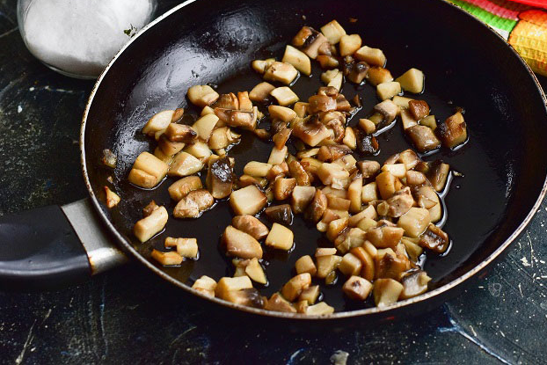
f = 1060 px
<question>Camera-to-pan interior range (centimeters)? Use a full sentence.</question>
<answer>The distance from the camera to the pan interior is 63.4 cm.</answer>
<question>Of the diced mushroom piece at (148, 171) and the pan rim, which has the smaller depth? Use a full sentence.</question>
<answer>Measured from the camera, the closer of the diced mushroom piece at (148, 171) and the pan rim is the pan rim.</answer>
<question>Which one is farther, camera-wise: the spot at pixel (53, 92) or the spot at pixel (360, 228)? Use a full sentence.</question>
<answer>Between the spot at pixel (53, 92) and the spot at pixel (360, 228), the one lying at greater depth is the spot at pixel (53, 92).</answer>
<question>depth check: the spot at pixel (2, 236) vs the spot at pixel (331, 69), which is farther
Use a full sentence.</question>
<answer>As for the spot at pixel (2, 236) and the spot at pixel (331, 69), the farther away is the spot at pixel (331, 69).</answer>
